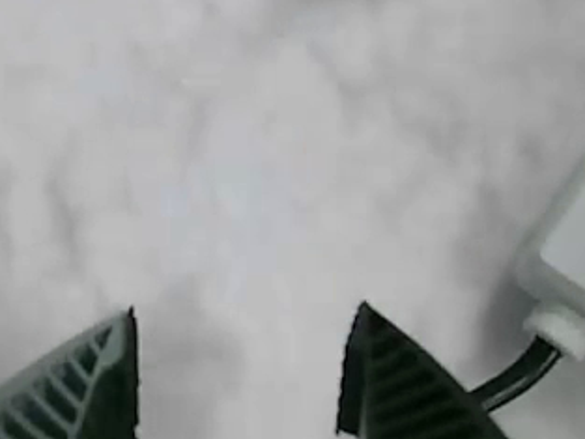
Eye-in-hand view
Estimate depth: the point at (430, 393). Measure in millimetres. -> 109 millimetres
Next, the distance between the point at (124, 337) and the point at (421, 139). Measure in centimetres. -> 8.8 centimetres
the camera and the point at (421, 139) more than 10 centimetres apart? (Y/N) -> Y
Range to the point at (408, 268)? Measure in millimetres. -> 175 millimetres
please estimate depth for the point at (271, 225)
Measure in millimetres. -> 181 millimetres
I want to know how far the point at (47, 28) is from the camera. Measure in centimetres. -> 20.0 centimetres
